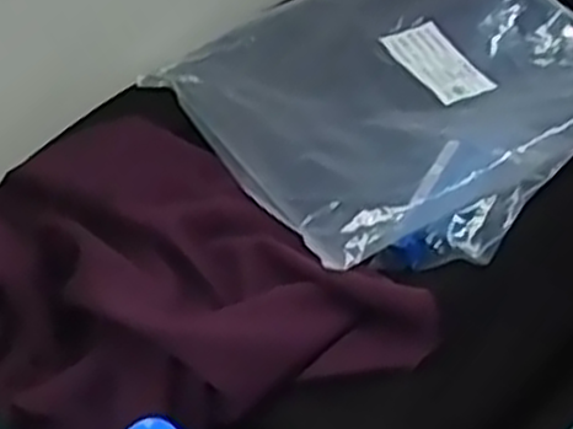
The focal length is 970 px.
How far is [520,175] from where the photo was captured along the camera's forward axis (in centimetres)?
50.0

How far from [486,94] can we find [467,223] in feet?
0.393

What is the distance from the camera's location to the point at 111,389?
0.445 m

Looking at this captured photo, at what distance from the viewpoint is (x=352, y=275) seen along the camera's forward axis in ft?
1.425

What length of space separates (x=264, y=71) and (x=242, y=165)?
0.064m

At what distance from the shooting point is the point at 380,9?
588 millimetres

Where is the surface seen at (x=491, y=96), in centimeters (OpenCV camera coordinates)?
(11.9, -6.9, 56.0)

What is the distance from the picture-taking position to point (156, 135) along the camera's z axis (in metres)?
0.525

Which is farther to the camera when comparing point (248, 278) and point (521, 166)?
point (521, 166)

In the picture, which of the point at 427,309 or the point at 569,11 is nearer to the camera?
the point at 427,309

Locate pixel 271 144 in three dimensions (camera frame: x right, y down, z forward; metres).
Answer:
(-0.008, -0.037, 0.515)

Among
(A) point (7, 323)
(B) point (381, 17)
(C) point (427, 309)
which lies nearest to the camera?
(C) point (427, 309)

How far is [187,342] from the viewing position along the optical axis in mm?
416

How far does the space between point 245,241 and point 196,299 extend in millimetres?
36

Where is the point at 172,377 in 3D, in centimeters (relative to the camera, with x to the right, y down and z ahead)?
(-5.0, 7.1, 42.9)

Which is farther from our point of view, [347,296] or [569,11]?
[569,11]

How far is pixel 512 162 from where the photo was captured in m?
0.493

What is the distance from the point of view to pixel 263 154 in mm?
515

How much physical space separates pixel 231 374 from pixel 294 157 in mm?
139

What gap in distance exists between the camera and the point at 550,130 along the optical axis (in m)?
0.519

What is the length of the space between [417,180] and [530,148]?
0.070m

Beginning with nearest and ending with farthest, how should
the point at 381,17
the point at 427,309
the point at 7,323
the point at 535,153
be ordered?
1. the point at 427,309
2. the point at 7,323
3. the point at 535,153
4. the point at 381,17

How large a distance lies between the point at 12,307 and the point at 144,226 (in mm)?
73
